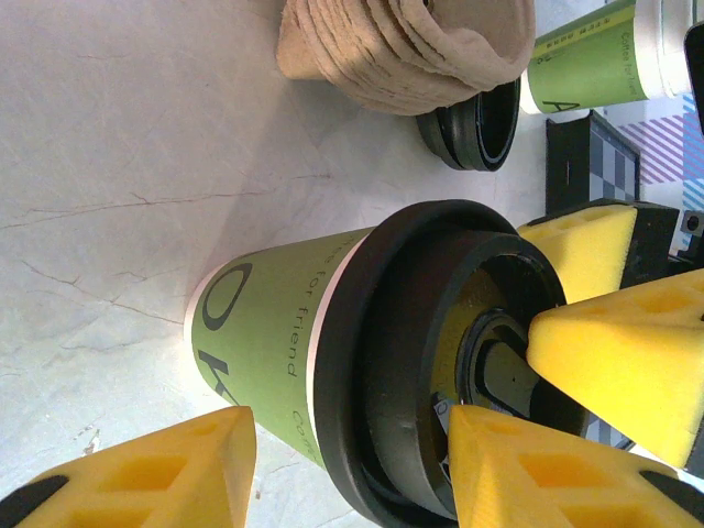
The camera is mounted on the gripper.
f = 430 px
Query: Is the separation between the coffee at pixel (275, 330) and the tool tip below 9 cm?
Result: Yes.
